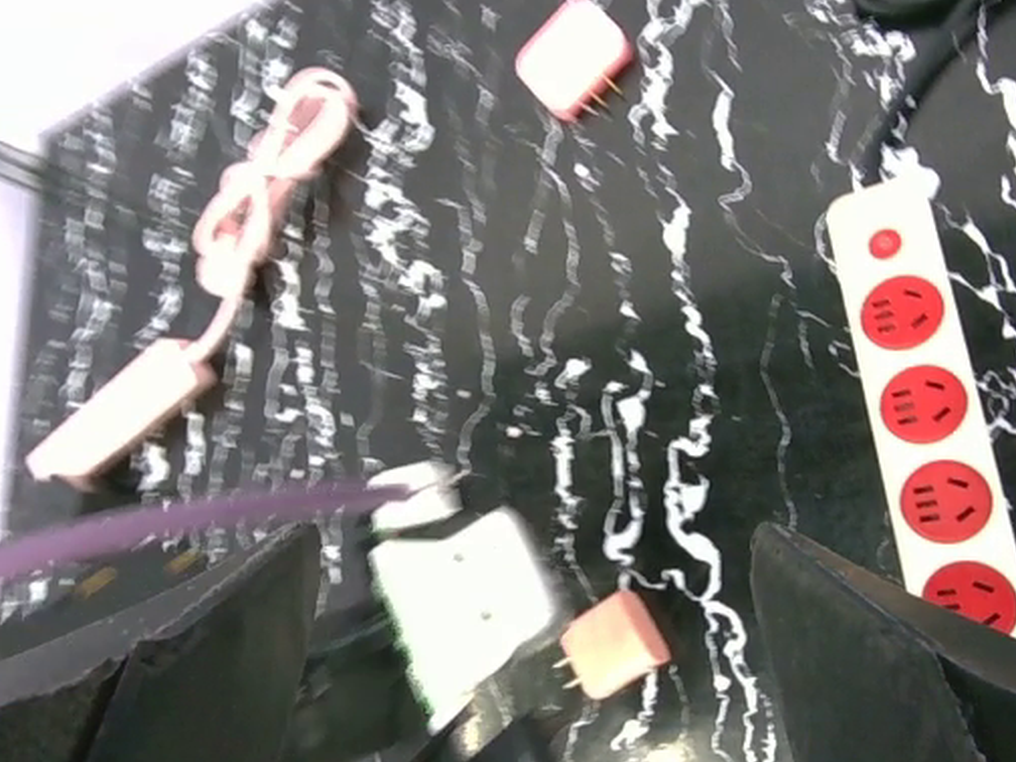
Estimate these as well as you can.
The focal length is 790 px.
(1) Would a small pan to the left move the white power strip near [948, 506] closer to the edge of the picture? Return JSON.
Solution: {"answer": "yes"}
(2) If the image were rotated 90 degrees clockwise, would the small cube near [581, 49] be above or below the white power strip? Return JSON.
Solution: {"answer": "above"}
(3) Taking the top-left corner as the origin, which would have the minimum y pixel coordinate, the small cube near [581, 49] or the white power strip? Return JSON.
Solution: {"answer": "the small cube"}
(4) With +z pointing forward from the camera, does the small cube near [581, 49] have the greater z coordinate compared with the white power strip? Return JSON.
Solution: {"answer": "yes"}
